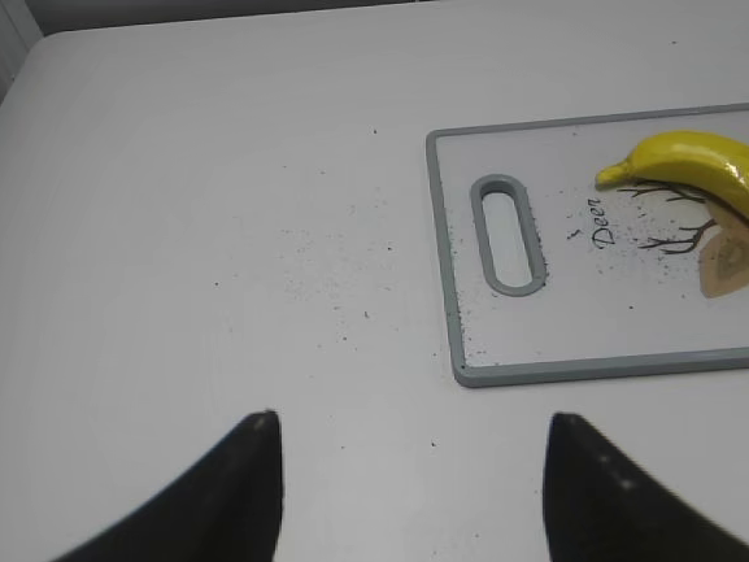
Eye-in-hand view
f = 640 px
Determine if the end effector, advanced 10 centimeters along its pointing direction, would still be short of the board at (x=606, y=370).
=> Yes
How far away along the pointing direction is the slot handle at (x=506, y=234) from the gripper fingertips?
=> The slot handle at (x=506, y=234) is 0.326 meters ahead.
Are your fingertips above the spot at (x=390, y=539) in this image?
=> Yes.
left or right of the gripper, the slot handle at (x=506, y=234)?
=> From what I can see, right.
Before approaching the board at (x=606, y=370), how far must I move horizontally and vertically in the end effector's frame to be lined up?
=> To center the board at (x=606, y=370) on the tool axis, the gripper moves 0.115 meters to the right and 0.099 meters down.
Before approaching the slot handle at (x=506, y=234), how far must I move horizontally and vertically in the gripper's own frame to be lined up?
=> Move the gripper 0.068 meters to the right and 0.044 meters down.
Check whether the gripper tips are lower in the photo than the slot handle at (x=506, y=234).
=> Yes.
